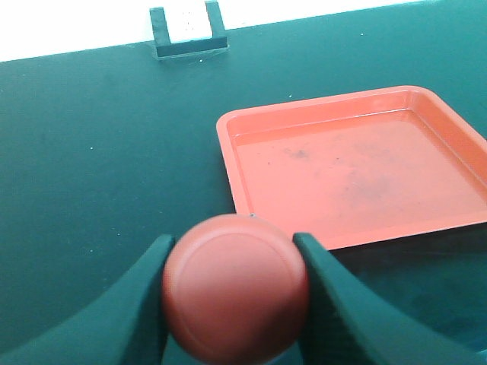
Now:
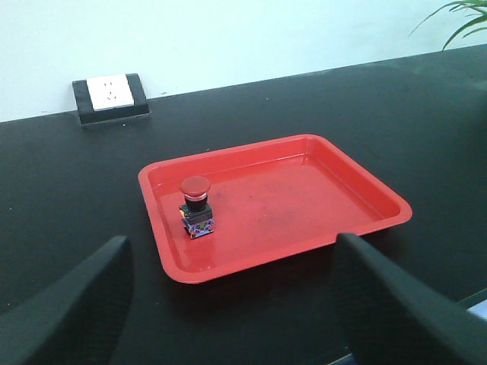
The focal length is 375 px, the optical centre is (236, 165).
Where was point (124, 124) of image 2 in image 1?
[201, 59]
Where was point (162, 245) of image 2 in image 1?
[242, 211]
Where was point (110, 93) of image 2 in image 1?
[188, 23]
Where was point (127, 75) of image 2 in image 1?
[206, 2]
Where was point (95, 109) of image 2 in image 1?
[172, 41]
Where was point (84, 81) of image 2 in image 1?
[162, 9]
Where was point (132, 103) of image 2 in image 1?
[210, 35]
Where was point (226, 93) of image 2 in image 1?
[313, 26]
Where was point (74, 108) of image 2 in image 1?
[151, 38]
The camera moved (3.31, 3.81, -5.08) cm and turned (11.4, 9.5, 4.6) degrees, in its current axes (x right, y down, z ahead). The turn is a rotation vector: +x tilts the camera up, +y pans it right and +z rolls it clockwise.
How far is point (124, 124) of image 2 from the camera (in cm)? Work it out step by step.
In image 1: (201, 59)
Lens distortion: small
Without the rotation = (201, 59) rotated by (-11.4, -9.5, -4.6) degrees = (133, 140)
Shift in y = 140 − 124 = 16 px
Pixels from centre = 140 − 165 = -25 px
Depth = (focal length × move down − pixels from centre × move ahead) ÷ shift = (375 × 3.81 − (-25) × (-5.08)) ÷ 16 = (1428.75 − 127) ÷ 16 = 1301.75 ÷ 16 = 81.4 cm
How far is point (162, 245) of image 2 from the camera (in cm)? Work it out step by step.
In image 1: (242, 211)
Lens distortion: small
Without the rotation = (242, 211) rotated by (-11.4, -9.5, -4.6) degrees = (185, 293)
Shift in y = 293 − 245 = 48 px
Pixels from centre = 293 − 165 = 128 px
Depth = (focal length × move down − pixels from centre × move ahead) ÷ shift = (375 × 3.81 − 128 × (-5.08)) ÷ 48 = (1428.75 − (-650.24)) ÷ 48 = 2078.99 ÷ 48 = 43.3 cm
